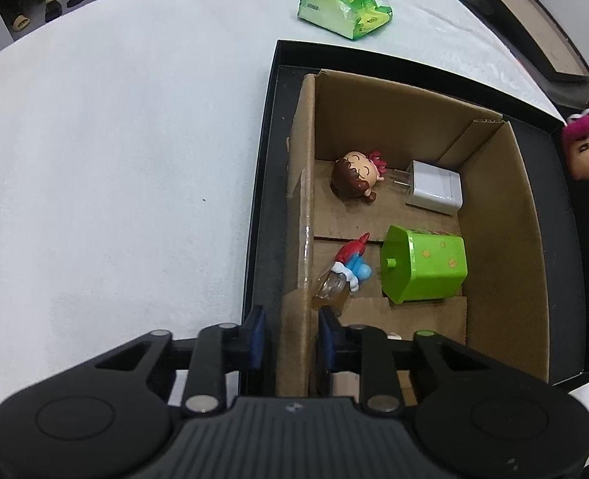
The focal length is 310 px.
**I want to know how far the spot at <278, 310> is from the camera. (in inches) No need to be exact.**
9in

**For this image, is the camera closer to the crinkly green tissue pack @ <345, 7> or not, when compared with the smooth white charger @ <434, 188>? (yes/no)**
No

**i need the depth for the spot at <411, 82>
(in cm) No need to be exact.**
31cm

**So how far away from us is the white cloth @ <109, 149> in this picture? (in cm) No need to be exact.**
25cm

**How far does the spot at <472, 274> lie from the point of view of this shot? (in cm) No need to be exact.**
22cm

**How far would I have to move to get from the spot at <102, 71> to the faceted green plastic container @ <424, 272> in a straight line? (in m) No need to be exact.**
0.41m

